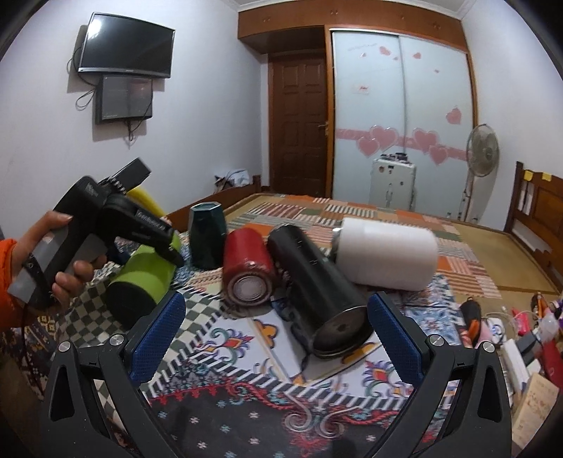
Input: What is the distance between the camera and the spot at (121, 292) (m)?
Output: 0.167 m, roughly.
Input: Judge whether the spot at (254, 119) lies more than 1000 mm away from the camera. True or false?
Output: true
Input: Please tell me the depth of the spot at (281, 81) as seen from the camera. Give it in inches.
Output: I'd estimate 92.1 in.
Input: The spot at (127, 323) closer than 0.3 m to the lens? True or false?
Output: true
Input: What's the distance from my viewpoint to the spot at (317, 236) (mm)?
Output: Depth: 855 mm.
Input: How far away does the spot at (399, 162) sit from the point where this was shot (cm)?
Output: The spot at (399, 162) sits about 146.0 cm away.
